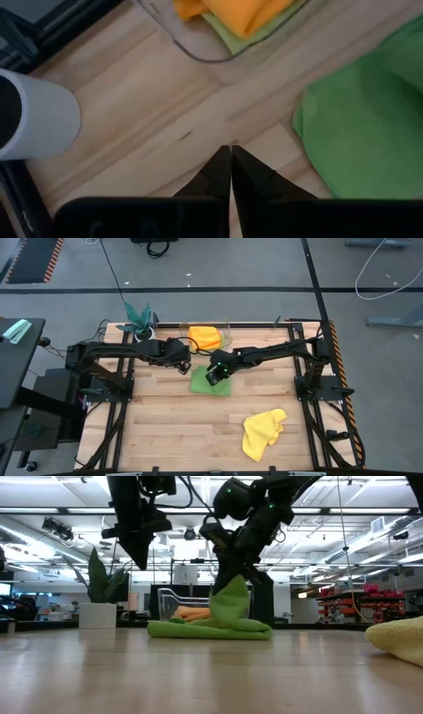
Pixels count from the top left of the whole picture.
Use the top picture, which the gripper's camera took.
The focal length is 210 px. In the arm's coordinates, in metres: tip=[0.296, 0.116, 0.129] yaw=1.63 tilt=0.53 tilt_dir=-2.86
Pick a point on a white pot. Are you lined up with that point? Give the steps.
White pot: at (33, 116)
Where the gripper would land: (237, 157)
Gap right in the picture ~ -0.209 m
Gap up in the picture ~ 0.042 m
Picture right, in the arm's axes = (cos(yaw), sin(yaw)) = (cos(1.63), sin(1.63)) = (-0.059, 0.998)
Picture up, in the arm's axes = (-sin(yaw), cos(yaw)) = (-0.998, -0.059)
Move = gap right * picture right + gap up * picture up = -0.209 * (-0.059, 0.998) + 0.042 * (-0.998, -0.059) = (-0.030, -0.211) m
Goal = tip + move = (0.296, 0.116) + (-0.030, -0.211) = (0.266, -0.095) m
Distance to move = sqrt((-0.030)**2 + (-0.211)**2) = 0.213 m
Lined up (within 0.02 m)? 0.213 >= 0.02, so no
